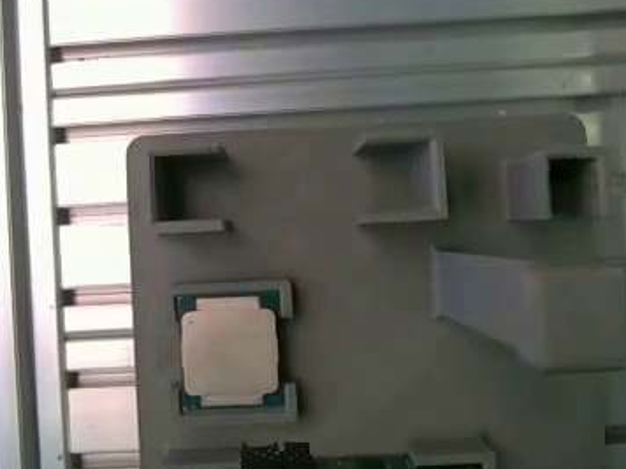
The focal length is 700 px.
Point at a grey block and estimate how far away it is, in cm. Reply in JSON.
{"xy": [565, 317], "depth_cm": 18.8}
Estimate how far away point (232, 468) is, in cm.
30.5
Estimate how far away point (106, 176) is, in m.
0.34
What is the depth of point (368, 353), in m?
0.33
